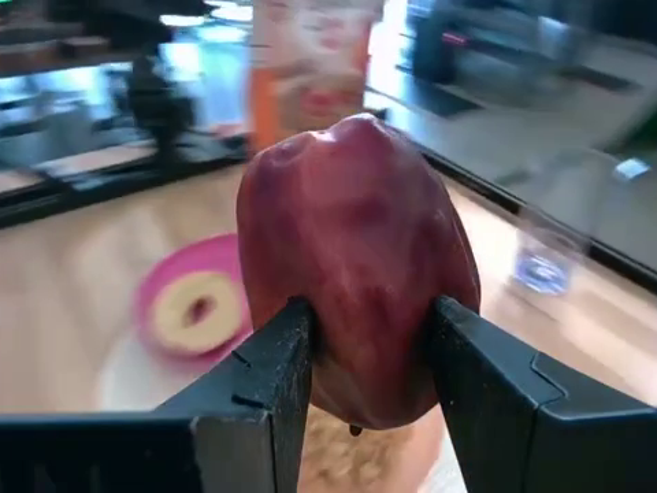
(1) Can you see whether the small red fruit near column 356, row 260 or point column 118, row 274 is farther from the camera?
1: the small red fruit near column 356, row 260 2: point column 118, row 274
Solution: 2
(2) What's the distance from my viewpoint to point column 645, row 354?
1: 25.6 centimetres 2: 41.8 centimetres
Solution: 2
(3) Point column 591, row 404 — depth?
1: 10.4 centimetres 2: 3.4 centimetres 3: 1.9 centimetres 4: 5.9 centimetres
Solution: 4
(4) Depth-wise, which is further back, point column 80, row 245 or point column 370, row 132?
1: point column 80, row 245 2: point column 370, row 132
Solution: 1
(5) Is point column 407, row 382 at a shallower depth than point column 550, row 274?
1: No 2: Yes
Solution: 2
